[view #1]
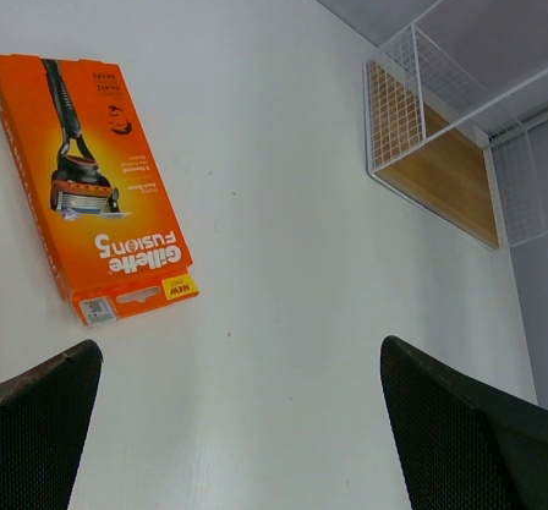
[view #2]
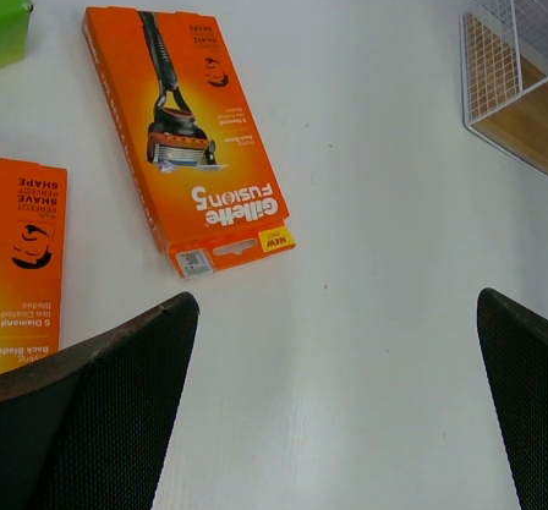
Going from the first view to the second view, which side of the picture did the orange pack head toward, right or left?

Right.

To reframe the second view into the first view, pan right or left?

Right.

